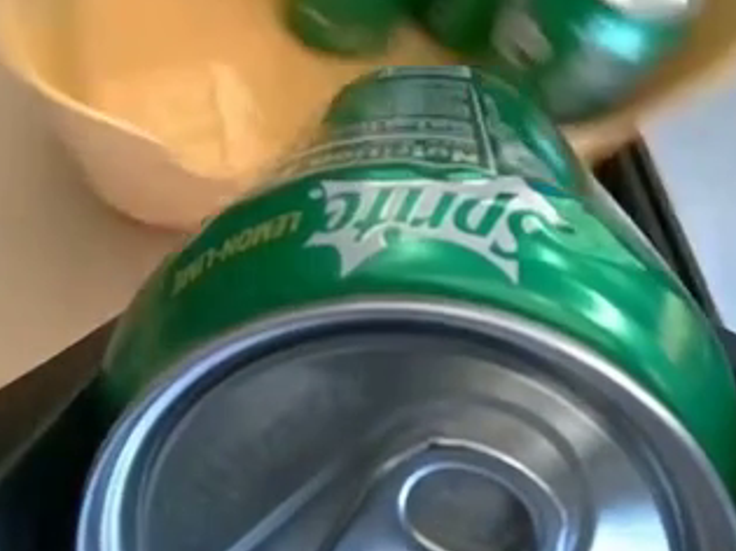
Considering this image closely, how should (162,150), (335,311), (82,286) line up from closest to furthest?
(335,311), (162,150), (82,286)

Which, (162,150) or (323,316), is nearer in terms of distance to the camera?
(323,316)

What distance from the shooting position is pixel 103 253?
1.048 feet

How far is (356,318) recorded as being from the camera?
0.064 m

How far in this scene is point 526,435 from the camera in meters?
0.069

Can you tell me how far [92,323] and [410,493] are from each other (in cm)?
26.5

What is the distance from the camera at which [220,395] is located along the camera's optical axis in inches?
2.65

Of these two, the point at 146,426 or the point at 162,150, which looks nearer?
the point at 146,426

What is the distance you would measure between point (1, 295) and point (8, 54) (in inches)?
4.89

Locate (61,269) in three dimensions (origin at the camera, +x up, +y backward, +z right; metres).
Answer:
(0.003, -0.313, -0.129)

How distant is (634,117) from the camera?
299 mm

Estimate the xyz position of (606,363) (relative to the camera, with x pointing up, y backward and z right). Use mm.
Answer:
(-7, -65, 20)

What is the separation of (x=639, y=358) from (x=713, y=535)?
0.062 ft

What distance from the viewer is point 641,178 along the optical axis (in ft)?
1.267

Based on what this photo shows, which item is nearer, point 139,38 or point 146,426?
point 146,426

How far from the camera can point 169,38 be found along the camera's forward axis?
1.175ft

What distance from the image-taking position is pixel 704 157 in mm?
1486

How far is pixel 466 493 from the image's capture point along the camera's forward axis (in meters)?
0.071

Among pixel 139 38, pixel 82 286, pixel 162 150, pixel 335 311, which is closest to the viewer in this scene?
pixel 335 311

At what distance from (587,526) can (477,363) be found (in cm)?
2.0

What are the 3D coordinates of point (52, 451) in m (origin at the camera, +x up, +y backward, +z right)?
(-0.016, -0.068, -0.029)

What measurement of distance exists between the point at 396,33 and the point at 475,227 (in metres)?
0.320
